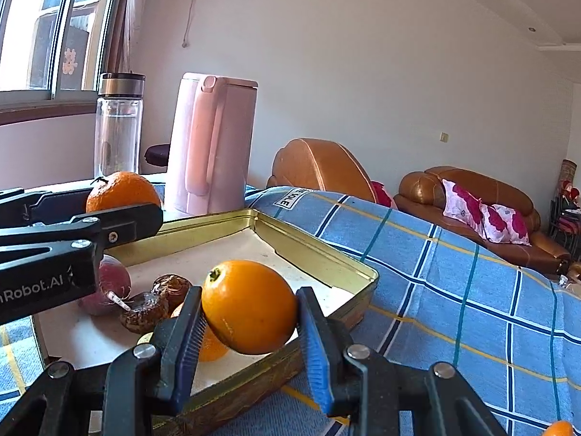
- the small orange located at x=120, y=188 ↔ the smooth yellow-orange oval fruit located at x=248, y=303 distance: 10 centimetres
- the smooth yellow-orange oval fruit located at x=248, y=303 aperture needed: 3 centimetres
